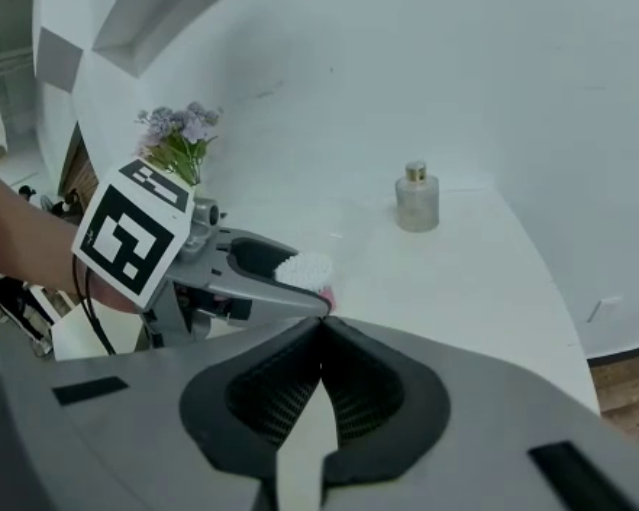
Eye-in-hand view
range to the swab tub at (307, 269):
19.8 cm
the spot at pixel (402, 233) z-depth:
33.6 cm
the spot at pixel (129, 259) camera distance:
10.4 cm
the spot at pixel (402, 233) ↔ the spot at pixel (129, 259) distance:
33.6 cm
distance the spot at pixel (296, 306) to the swab tub at (307, 269):
4.4 cm
measured depth of the spot at pixel (435, 210):
30.0 cm
